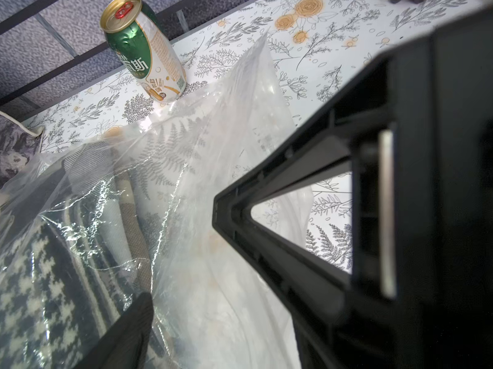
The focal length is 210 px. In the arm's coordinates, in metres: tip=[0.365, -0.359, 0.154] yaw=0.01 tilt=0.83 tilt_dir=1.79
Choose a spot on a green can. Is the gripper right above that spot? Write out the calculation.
Green can: pixel (137, 40)
Going straight down, the gripper lands at: (249, 277)
Error right in the picture: about -0.103 m
Error up in the picture: about 0.234 m
Picture right, in the arm's axes = (cos(yaw), sin(yaw)) = (cos(0.01), sin(0.01)) = (1.000, 0.010)
Picture up, in the arm's axes = (-sin(yaw), cos(yaw)) = (-0.010, 1.000)
Move = error right * picture right + error up * picture up = -0.103 * (1.000, 0.010) + 0.234 * (-0.010, 1.000) = (-0.105, 0.233) m
New position = tip + move = (0.365, -0.359) + (-0.105, 0.233) = (0.260, -0.126) m
Length of the move = sqrt((-0.105)^2 + 0.233^2) = 0.256 m
Lined up (within 0.02 m)? 0.256 >= 0.02, so no
